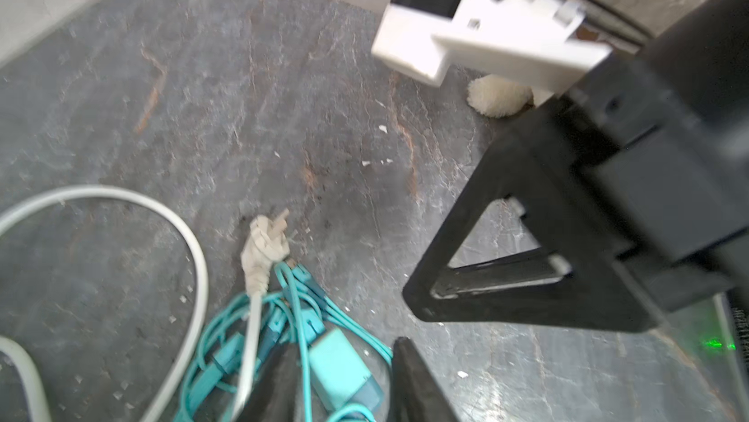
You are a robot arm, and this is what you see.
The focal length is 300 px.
### To get the tool pointing straight at the teal charger block seen at <341, 376>, which way do I go and by how much?
left by 0.1 centimetres; down by 8.0 centimetres

### Robot, how far forward along the gripper's pointing direction is the teal charger block seen at <341, 376> from your fingertips?
4.9 centimetres

